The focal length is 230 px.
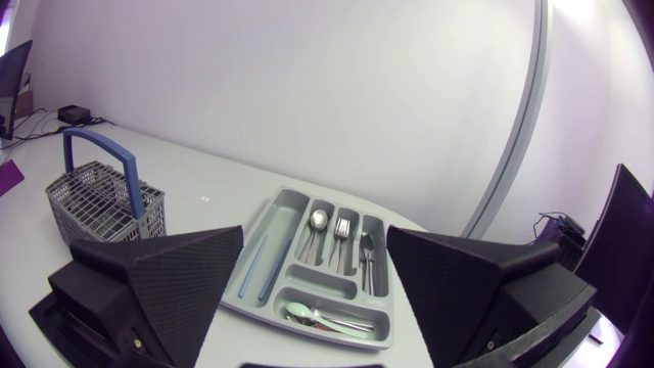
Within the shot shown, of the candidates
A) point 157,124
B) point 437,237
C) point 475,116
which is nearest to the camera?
point 437,237

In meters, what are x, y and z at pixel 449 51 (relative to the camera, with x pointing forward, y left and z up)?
(0.604, -0.435, 0.400)

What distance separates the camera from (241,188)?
2.074 feet

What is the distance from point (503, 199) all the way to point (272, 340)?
2.227 feet

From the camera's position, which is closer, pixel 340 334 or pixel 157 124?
pixel 340 334

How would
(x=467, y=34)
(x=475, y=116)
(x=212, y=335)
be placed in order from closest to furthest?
(x=212, y=335)
(x=467, y=34)
(x=475, y=116)

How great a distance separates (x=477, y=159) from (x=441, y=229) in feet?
1.08

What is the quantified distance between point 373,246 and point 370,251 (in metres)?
0.02

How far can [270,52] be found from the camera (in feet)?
2.12

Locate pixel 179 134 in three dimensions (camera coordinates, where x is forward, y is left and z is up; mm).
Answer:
(763, 524, 144)

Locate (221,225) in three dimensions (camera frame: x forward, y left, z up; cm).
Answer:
(46.9, 21.0, -11.6)

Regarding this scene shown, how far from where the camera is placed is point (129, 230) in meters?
0.23

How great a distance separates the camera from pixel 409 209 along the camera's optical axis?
83.7cm

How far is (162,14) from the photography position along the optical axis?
1.881ft

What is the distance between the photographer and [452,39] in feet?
1.92

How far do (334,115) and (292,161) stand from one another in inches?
8.24

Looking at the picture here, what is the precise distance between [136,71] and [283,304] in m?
0.98

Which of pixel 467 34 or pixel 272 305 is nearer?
pixel 272 305

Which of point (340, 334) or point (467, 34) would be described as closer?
point (340, 334)

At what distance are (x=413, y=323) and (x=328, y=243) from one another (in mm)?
248

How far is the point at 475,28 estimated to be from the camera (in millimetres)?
553

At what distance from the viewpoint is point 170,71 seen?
667 millimetres

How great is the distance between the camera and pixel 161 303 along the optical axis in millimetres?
45
